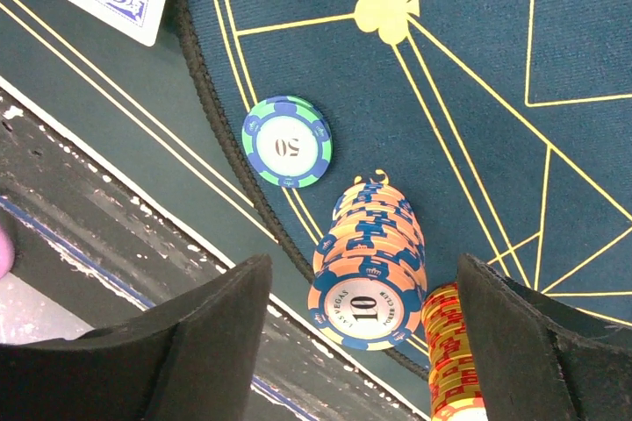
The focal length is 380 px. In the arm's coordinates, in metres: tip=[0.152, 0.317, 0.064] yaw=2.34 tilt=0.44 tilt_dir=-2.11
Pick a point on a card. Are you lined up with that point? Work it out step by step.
Card: pixel (132, 17)
Spot straight below the gripper: (361, 283)
Error right in the picture ~ -0.091 m
Error up in the picture ~ 0.096 m
Picture right, in the arm's axes = (cos(yaw), sin(yaw)) = (cos(2.34), sin(2.34)) = (-0.696, 0.718)
Picture up, in the arm's axes = (-sin(yaw), cos(yaw)) = (-0.718, -0.696)
Move = error right * picture right + error up * picture up = -0.091 * (-0.696, 0.718) + 0.096 * (-0.718, -0.696) = (-0.006, -0.132) m
Target = tip + move = (0.152, 0.317) + (-0.006, -0.132) = (0.146, 0.185) m
Distance to move = sqrt((-0.006)**2 + (-0.132)**2) = 0.132 m
Lined up (within 0.02 m)? 0.132 >= 0.02, so no
